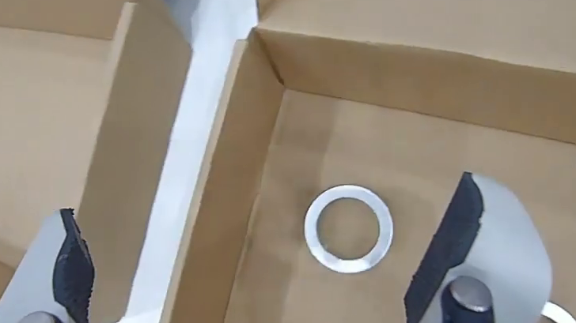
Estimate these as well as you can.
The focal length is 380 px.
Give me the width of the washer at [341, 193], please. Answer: 2.0 in
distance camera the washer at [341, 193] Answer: 8.6 in
